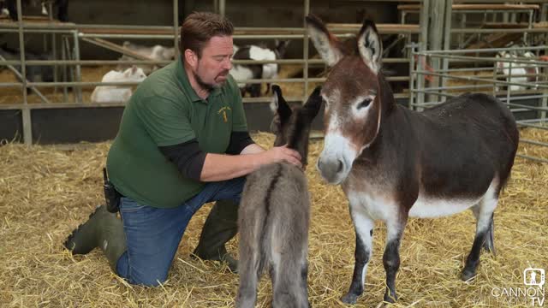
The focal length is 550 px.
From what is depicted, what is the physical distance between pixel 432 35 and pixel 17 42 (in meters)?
9.49

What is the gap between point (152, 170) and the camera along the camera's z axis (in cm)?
362

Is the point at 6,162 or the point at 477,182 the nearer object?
the point at 477,182

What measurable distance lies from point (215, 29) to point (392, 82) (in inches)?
315

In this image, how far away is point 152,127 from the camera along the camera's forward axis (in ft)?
11.2

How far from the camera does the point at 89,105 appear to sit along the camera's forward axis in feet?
25.1

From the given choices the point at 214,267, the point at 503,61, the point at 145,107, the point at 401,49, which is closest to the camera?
the point at 145,107

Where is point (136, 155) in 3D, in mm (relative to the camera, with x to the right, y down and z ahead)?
(-909, 8, 3637)

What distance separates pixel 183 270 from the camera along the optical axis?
400 centimetres

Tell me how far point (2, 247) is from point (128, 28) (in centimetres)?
407

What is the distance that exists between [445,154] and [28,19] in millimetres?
7954

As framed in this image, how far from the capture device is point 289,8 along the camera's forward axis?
46.1ft

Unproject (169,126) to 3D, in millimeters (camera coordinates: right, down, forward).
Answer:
(-637, -169, 3340)

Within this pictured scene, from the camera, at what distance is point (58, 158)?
6.98m

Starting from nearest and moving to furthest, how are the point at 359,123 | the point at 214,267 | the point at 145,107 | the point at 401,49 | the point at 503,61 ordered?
the point at 359,123
the point at 145,107
the point at 214,267
the point at 503,61
the point at 401,49

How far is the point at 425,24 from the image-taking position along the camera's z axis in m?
8.33

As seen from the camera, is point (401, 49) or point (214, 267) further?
point (401, 49)

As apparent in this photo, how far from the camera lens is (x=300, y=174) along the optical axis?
3.08 metres

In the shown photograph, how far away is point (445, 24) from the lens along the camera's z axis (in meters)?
8.42

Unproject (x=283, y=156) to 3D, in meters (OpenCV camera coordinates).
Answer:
(0.06, 0.01, 3.12)

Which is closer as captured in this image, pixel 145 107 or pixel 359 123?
pixel 359 123

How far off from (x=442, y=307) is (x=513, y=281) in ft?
2.27

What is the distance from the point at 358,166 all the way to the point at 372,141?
0.18 m
